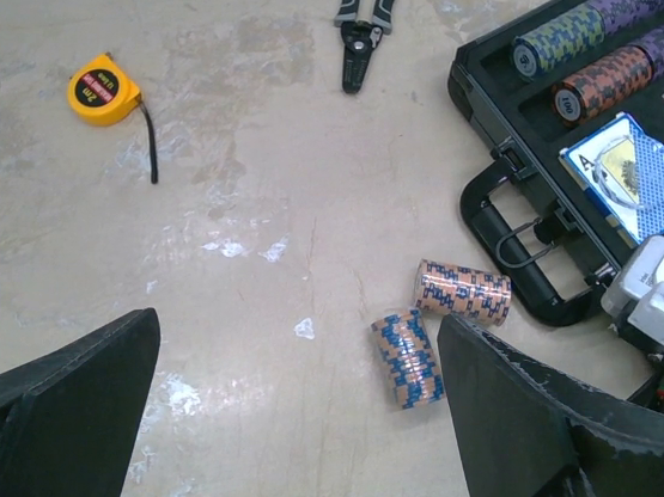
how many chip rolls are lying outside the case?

Two rolls

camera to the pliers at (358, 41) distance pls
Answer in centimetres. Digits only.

48.2

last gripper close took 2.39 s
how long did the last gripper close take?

2.39 s

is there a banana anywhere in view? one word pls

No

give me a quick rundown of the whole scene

A worn beige surface seen from above, with two dark gripper fingers at the bottom edge. A yellow tape measure is at upper left, a plier-like tool is cut off at the top, and rolls of patterned poker chips lie near the right finger. An open black case on the right holds more chips and a blue-and-white card pack.

